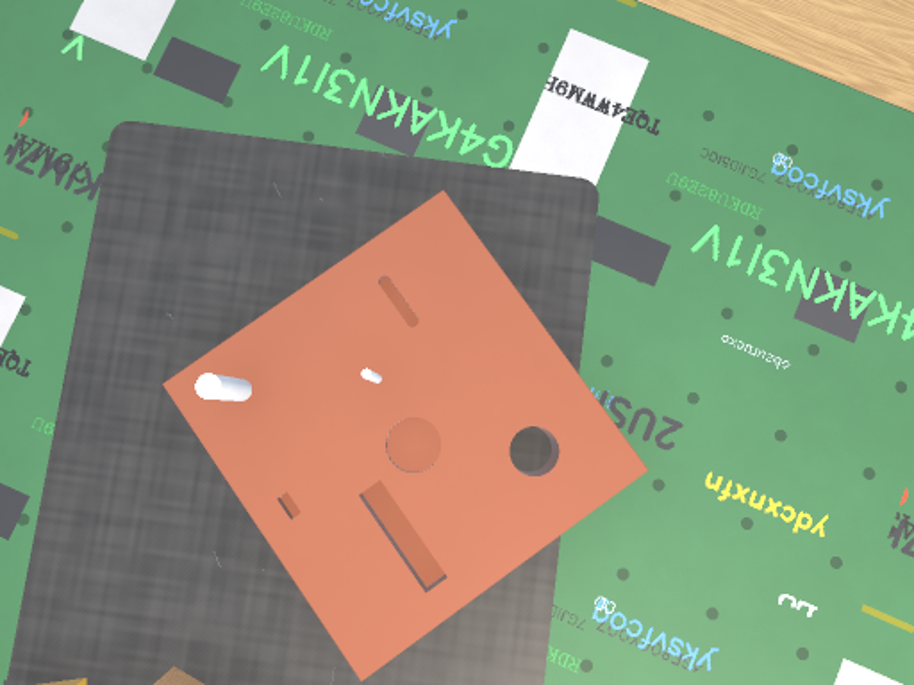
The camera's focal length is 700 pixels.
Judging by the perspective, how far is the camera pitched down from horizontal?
Around 84 deg
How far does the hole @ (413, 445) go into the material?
Around 6 millimetres
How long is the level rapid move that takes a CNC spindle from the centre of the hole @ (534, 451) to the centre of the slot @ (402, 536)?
Around 79 millimetres
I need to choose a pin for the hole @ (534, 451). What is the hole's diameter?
Around 25 millimetres
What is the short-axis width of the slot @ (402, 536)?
Around 13 millimetres
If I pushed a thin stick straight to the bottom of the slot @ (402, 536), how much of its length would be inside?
Around 12 millimetres
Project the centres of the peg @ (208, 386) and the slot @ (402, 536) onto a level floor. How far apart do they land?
Around 111 millimetres
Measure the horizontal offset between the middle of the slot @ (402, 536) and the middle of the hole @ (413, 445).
Around 46 millimetres
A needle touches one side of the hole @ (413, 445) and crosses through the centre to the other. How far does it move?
Around 28 millimetres
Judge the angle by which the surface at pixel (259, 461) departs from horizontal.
Around 0 deg
